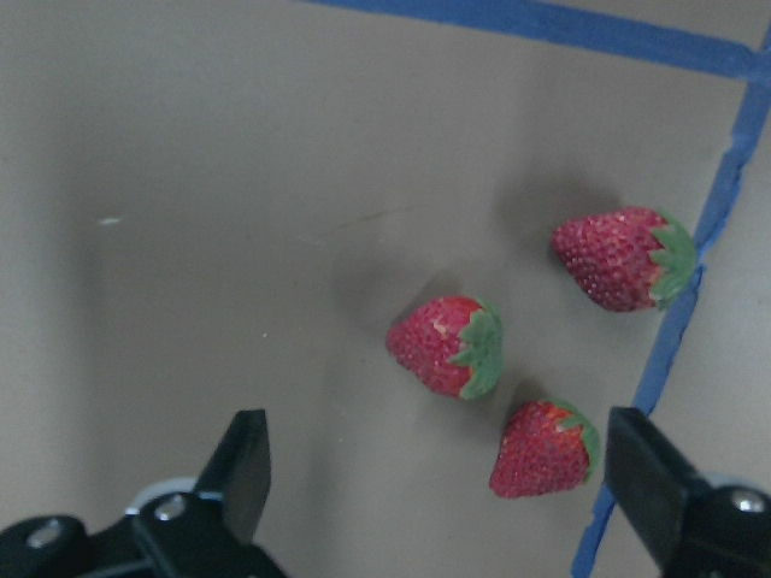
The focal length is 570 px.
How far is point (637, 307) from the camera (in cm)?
16.4
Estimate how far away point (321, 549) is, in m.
0.220
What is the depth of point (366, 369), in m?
0.192
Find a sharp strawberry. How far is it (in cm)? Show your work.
Location: (549, 444)
Endpoints: (535, 495), (563, 403)
Apparent span = sqrt((563 - 535)^2 + (495 - 403)^2) = 96 px
Physical span ≈ 3.1 cm
Depth = focal length * physical span / apparent span = 570 * 3.1 / 96 = 18.4 cm
